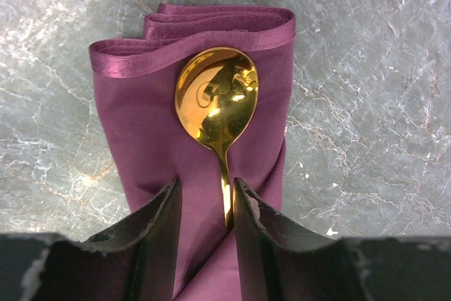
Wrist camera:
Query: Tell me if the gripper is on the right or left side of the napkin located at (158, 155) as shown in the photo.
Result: right
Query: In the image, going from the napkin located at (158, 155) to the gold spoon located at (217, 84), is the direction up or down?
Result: up
